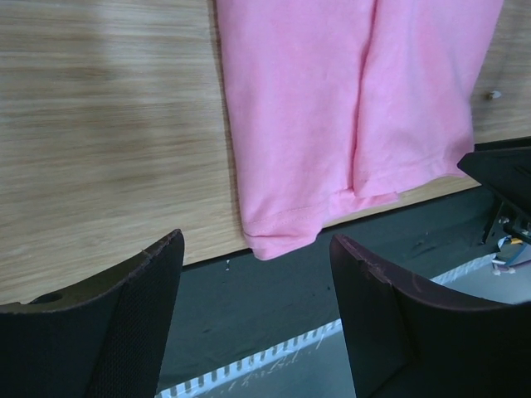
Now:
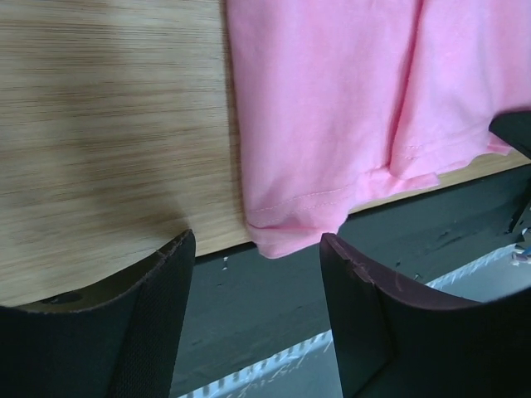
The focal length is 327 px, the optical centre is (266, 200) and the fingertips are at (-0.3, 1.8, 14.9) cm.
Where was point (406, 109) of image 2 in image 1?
[358, 144]
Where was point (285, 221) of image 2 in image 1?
[272, 231]
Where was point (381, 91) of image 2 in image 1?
[341, 132]
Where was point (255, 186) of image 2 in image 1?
[248, 205]
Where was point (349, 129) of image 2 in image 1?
[318, 161]
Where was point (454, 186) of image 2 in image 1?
[421, 202]
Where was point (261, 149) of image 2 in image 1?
[252, 178]
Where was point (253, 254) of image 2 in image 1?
[249, 258]
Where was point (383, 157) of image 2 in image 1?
[348, 180]
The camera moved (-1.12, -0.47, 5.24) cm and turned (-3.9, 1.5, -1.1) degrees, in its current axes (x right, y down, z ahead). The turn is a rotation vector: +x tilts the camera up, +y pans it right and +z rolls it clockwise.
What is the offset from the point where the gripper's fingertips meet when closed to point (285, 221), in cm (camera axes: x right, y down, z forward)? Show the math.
Match in image 1: (272, 231)
Lens distortion: small
Corrected for the turn = (272, 231) rotated by (3.9, -1.5, 1.1) degrees = (263, 209)
Parallax in x = 263 − 285 = -22 px
Pixels from centre = 263 − 266 = -3 px
Depth = (focal length × move right − pixels from centre × move ahead) ÷ parallax = (327 × (-1.12) − (-3) × 5.24) ÷ (-22) = (-366.24 − (-15.72)) ÷ (-22) = -350.52 ÷ (-22) = 15.9 cm
Right of the camera = (x − centre x) × depth ÷ focal length = (285 − 266) × 15.9 ÷ 327 = 0.9 cm
Down from the camera = (y − centre y) × depth ÷ focal length = (221 − 200) × 15.9 ÷ 327 = 1.0 cm
Offset = (right, down, depth) − fingertips = (0.9, 1.0, 15.9) − (-0.3, 1.8, 14.9) = (1.2, -0.8, 1.0) cm
Would the fingertips close on that exact spot? maybe
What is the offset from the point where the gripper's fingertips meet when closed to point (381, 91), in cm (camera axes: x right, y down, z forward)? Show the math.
Match in image 1: (341, 132)
Lens distortion: small
Corrected for the turn = (341, 132) rotated by (3.9, -1.5, 1.1) degrees = (335, 110)
Parallax in x = 335 − 381 = -46 px
Pixels from centre = 335 − 266 = 69 px
Depth = (focal length × move right − pixels from centre × move ahead) ÷ parallax = (327 × (-1.12) − 69 × 5.24) ÷ (-46) = (-366.24 − 361.56) ÷ (-46) = -727.8 ÷ (-46) = 15.8 cm
Right of the camera = (x − centre x) × depth ÷ focal length = (381 − 266) × 15.8 ÷ 327 = 5.6 cm
Down from the camera = (y − centre y) × depth ÷ focal length = (91 − 200) × 15.8 ÷ 327 = -5.3 cm
Offset = (right, down, depth) − fingertips = (5.6, -5.3, 15.8) − (-0.3, 1.8, 14.9) = (5.9, -7.1, 0.9) cm
Would the fingertips close on that exact spot? no
